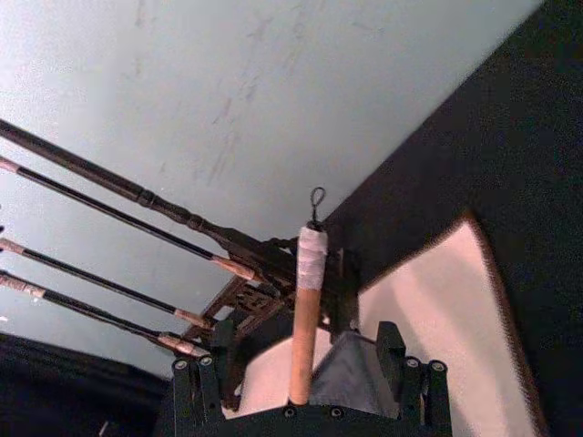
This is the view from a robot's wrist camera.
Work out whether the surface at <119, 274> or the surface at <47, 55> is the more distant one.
The surface at <119, 274>
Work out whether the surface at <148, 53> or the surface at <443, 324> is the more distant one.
The surface at <148, 53>
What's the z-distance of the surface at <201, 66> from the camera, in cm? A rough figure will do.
36 centimeters
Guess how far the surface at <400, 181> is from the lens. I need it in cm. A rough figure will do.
36 centimeters
